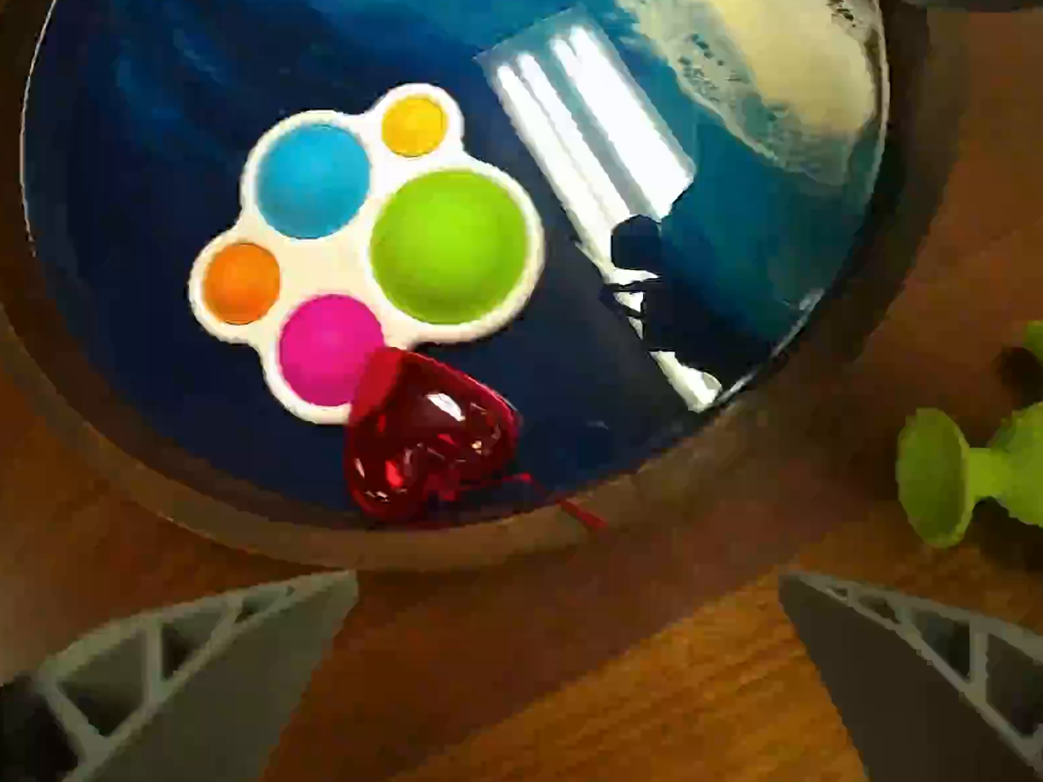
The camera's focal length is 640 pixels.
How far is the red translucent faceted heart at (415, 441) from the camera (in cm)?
23.1
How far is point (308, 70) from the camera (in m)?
0.260
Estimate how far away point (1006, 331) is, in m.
0.258
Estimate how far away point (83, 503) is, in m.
0.266
